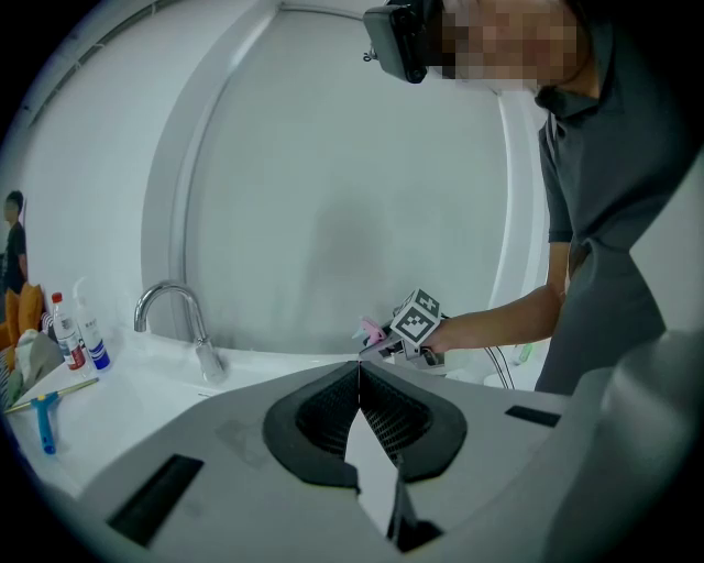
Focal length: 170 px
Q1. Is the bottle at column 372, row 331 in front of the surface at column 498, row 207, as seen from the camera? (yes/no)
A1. yes

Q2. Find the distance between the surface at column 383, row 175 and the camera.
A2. 56.3 centimeters.

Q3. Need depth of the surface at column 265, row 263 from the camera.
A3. 52.3 centimeters.

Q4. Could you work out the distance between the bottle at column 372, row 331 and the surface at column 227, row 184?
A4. approx 65.6 centimeters

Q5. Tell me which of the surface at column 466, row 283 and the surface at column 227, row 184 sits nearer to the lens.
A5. That's the surface at column 227, row 184.

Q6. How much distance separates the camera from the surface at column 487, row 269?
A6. 80.7 centimeters, roughly.

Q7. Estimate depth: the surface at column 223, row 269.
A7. It's about 48.9 centimeters away.

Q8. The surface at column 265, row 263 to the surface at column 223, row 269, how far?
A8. About 15.5 centimeters apart.

